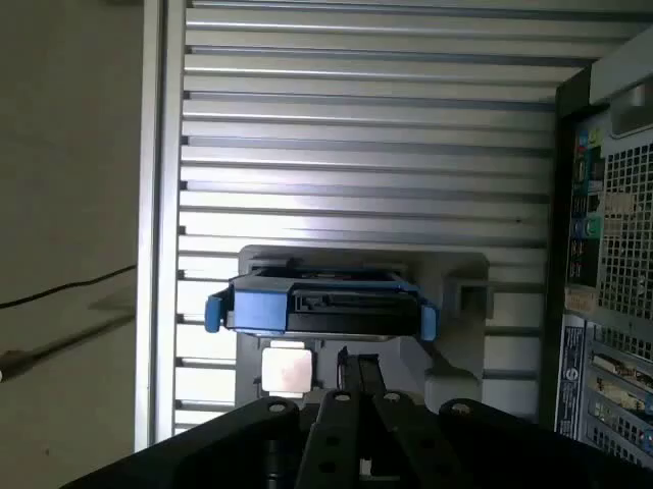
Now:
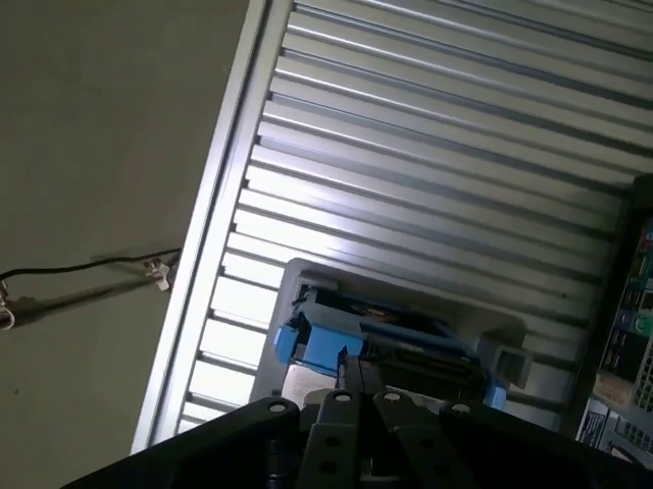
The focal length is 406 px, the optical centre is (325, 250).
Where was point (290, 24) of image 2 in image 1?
[188, 21]
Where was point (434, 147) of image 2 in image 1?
[356, 106]
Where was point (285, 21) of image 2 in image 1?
[183, 19]
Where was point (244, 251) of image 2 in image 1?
[197, 250]
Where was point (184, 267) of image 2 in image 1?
[142, 280]
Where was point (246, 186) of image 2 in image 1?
[184, 188]
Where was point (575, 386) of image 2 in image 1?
[549, 306]
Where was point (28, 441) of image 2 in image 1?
out of view
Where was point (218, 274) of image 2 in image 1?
[177, 279]
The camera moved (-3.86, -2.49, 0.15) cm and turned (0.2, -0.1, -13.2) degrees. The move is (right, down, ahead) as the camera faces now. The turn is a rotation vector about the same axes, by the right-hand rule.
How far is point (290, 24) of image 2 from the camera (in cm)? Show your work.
In image 1: (188, 21)
Lens distortion: small
With the camera's turn undone = (188, 21) rotated by (-0.2, 0.1, 13.2) degrees = (245, -2)
Parallax in x = 245 - 290 = -45 px
Pixels from centre = 245 - 325 = -80 px
Depth = (focal length * move right - pixels from centre * move ahead) / parallax = (406 * (-3.86) - (-80) * 0.15) / (-45) = (-1567.16 - (-12)) / (-45) = -1555.16 / (-45) = 34.6 cm
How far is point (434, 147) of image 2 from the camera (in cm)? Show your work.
In image 1: (356, 106)
Lens distortion: small
With the camera's turn undone = (356, 106) rotated by (-0.2, 0.1, 13.2) degrees = (389, 118)
Parallax in x = 389 - 434 = -45 px
Pixels from centre = 389 - 325 = 64 px
Depth = (focal length * move right - pixels from centre * move ahead) / parallax = (406 * (-3.86) - 64 * 0.15) / (-45) = (-1567.16 - 9.6) / (-45) = -1576.76 / (-45) = 35.0 cm
